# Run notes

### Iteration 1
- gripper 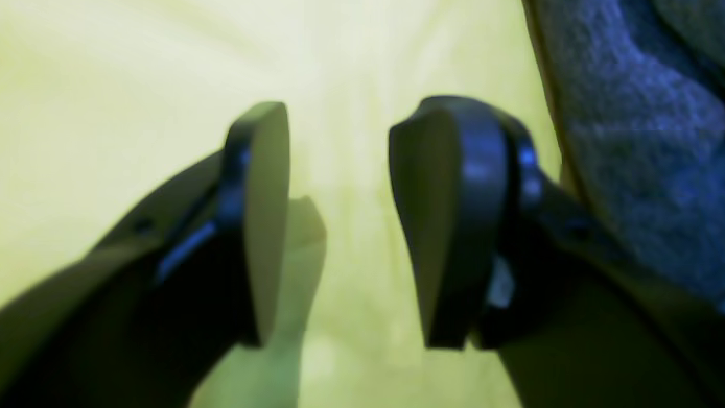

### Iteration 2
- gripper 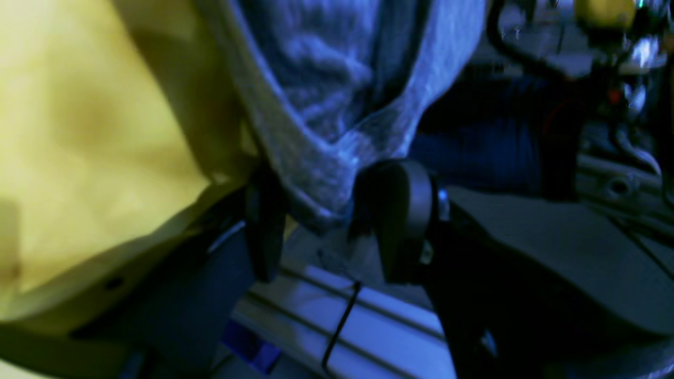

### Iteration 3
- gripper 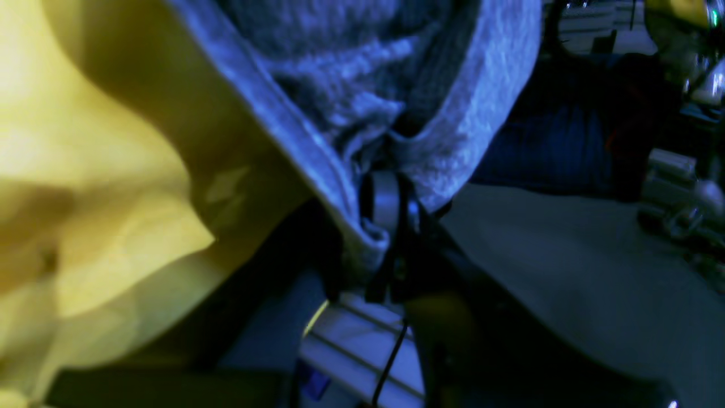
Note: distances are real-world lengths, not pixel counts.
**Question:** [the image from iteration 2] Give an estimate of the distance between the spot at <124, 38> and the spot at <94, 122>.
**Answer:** 2 centimetres

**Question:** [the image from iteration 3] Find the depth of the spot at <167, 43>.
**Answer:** 7 centimetres

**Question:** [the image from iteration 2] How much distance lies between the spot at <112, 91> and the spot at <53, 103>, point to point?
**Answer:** 1 centimetre

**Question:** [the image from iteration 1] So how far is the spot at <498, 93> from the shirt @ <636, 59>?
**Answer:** 4 centimetres

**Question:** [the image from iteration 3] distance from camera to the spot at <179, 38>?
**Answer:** 7 centimetres

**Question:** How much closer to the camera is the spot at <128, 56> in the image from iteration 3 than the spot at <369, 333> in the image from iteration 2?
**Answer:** 14 centimetres

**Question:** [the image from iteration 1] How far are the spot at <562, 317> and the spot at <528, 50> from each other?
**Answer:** 14 centimetres

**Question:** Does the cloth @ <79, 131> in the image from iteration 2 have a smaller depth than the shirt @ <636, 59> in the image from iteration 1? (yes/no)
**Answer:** yes

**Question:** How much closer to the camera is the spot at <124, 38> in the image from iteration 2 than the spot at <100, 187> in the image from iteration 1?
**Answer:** 7 centimetres

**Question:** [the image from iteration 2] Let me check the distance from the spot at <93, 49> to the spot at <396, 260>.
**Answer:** 9 centimetres

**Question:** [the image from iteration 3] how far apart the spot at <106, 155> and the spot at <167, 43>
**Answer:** 3 centimetres

